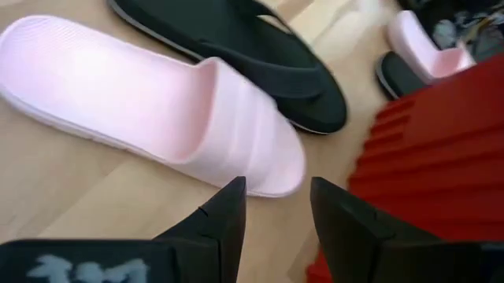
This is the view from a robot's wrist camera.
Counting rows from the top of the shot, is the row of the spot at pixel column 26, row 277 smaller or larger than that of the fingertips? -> larger
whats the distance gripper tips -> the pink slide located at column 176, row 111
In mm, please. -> roughly 143 millimeters
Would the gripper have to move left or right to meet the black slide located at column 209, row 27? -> left
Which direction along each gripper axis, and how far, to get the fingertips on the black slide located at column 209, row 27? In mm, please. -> left by 55 millimeters / up by 75 millimeters / forward by 182 millimeters
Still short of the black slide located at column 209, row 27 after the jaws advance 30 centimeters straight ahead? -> no
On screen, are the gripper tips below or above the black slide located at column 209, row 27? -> below
